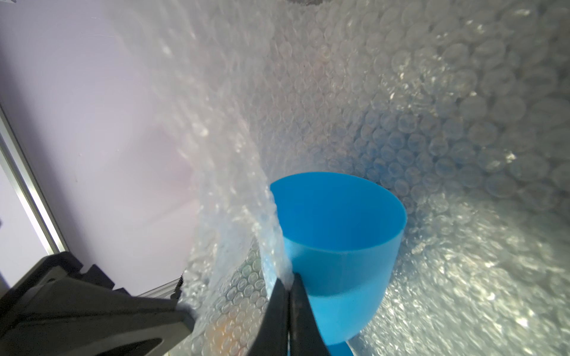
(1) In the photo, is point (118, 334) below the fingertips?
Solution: yes
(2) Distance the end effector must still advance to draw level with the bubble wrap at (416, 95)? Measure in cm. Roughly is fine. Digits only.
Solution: 5
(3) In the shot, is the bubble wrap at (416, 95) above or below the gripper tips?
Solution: above
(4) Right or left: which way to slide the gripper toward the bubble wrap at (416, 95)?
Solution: right
